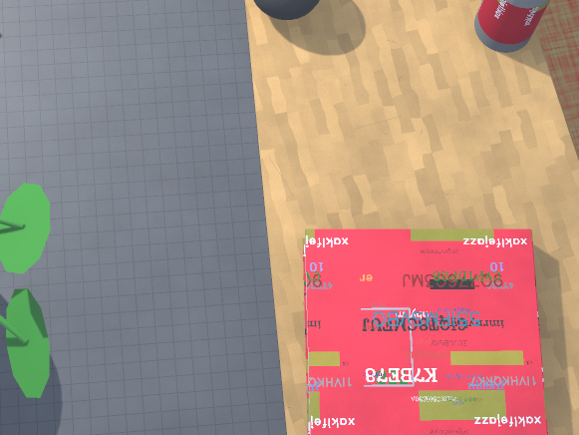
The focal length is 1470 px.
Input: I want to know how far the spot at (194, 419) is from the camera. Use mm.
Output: Approximately 1020 mm.
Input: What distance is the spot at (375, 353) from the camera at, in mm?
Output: Approximately 1021 mm.
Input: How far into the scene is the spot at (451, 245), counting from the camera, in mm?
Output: Approximately 1050 mm.
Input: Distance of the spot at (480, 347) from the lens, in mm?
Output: Approximately 1027 mm.
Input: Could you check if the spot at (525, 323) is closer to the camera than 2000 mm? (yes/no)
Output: Yes.
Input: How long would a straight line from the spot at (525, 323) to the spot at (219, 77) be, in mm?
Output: Approximately 292 mm.
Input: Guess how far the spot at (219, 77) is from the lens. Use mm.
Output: Approximately 1104 mm.
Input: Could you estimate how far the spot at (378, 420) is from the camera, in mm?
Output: Approximately 1006 mm.
